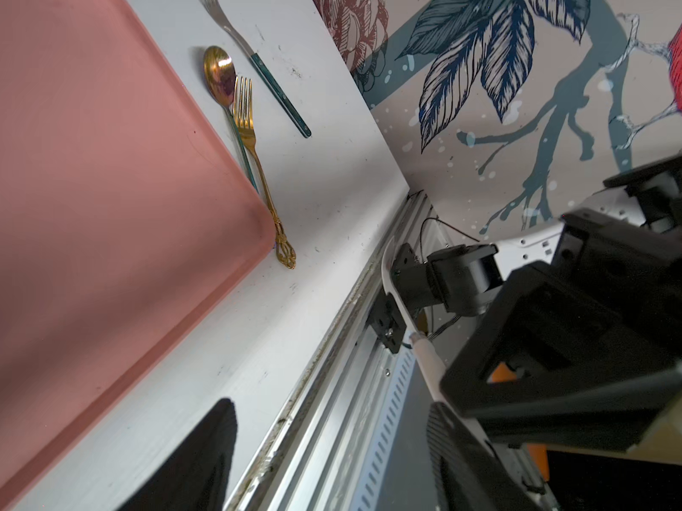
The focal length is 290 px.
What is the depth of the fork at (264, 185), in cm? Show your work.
Actual size ≈ 21.0 cm
Opposite edges: (237, 78), (285, 265)
Size in the image = √((285 - 237)² + (265 - 78)²) = 193 px
Depth = focal length × actual size / size in the image = 290 × 21.0 / 193 = 31.6 cm
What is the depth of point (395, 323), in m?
0.43
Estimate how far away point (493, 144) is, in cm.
59.7
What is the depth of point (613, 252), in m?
0.12
